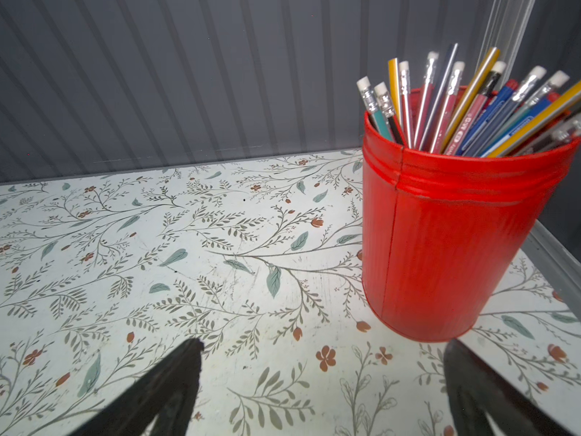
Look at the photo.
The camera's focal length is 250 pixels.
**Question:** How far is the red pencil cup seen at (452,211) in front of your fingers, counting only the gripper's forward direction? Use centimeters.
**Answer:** 4.6 centimeters

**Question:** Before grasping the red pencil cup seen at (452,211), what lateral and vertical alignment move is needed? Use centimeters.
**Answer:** right by 6.6 centimeters, up by 3.3 centimeters

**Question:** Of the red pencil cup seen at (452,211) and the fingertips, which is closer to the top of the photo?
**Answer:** the red pencil cup seen at (452,211)

